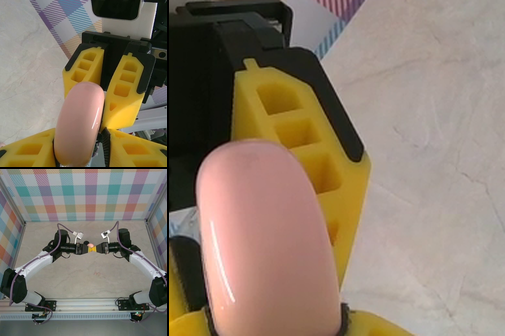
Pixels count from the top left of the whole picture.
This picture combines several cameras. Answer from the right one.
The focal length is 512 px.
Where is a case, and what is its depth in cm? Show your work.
Location: (264, 256)
Edge pixels: (205, 285), (336, 264)
Apparent size = sqrt((336 - 205)^2 + (285 - 264)^2) = 133 px
True size: about 2.0 cm
Distance from the camera = focal length * true size / apparent size = 512 * 2.0 / 133 = 7.7 cm
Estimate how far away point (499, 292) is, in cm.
34.6
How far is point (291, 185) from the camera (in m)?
0.082
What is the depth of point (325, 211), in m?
0.116
